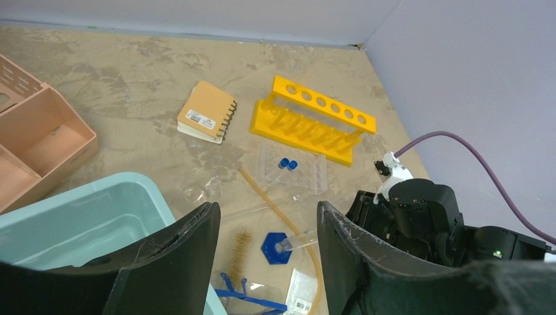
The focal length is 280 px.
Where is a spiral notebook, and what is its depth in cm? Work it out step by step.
Position in the image: (207, 111)
Opposite edges: (185, 103), (230, 120)
Apparent span = √((230 - 185)² + (120 - 103)²) = 48 px
True span ≈ 8.5 cm
Distance from the camera = focal length · true span / apparent span = 280 · 8.5 / 48 = 49.6 cm
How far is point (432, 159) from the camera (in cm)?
73.9
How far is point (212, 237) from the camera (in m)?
0.13
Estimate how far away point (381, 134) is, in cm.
72.1
